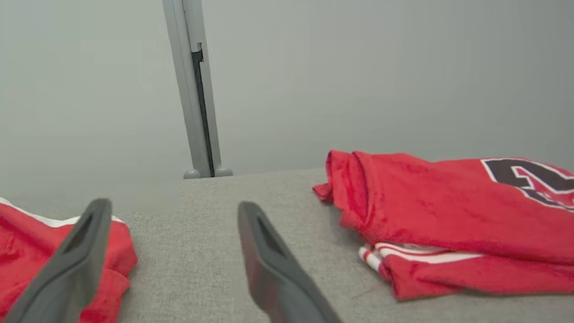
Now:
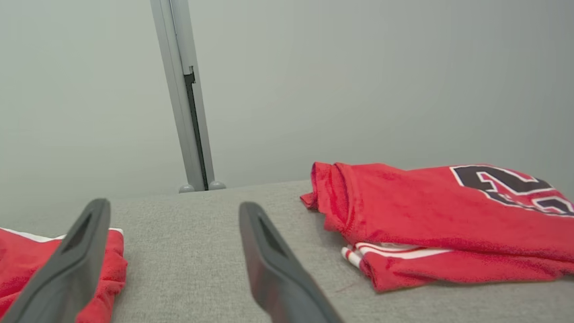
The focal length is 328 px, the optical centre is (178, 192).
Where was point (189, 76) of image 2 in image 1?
[197, 54]
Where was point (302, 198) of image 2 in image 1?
[315, 190]
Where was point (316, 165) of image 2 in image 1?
[332, 153]
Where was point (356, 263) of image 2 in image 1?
[375, 266]
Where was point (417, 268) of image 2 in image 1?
[445, 275]
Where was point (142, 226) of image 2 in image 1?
[141, 215]
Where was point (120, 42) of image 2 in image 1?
[124, 16]
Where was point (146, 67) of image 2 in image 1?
[152, 44]
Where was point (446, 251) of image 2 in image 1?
[477, 256]
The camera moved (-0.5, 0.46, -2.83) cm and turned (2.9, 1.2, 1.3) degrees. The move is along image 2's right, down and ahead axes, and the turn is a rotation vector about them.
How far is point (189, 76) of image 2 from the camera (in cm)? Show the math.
In image 1: (197, 54)
Lens distortion: small
Corrected for the turn = (197, 54) rotated by (-2.9, -1.2, -1.3) degrees = (187, 73)
Shift in y = 73 - 76 = -3 px, too small to triangulate
Depth by eye: about 67.2 cm
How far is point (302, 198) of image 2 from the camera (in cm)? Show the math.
In image 1: (315, 190)
Lens distortion: small
Corrected for the turn = (315, 190) rotated by (-2.9, -1.2, -1.3) degrees = (307, 204)
Shift in y = 204 - 198 = 6 px, too small to triangulate
Depth by eye: about 37.8 cm
